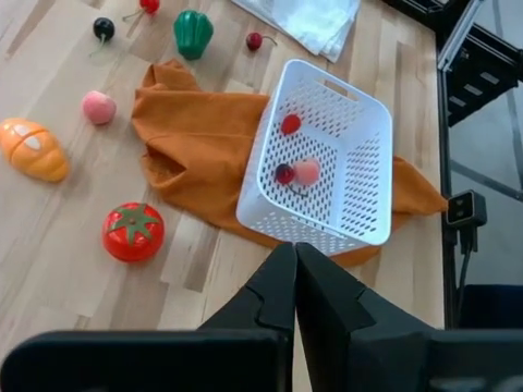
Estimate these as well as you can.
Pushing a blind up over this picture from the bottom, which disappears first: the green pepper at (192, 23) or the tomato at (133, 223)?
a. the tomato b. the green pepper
a.
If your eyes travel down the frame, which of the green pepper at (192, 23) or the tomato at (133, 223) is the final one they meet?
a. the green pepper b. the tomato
b.
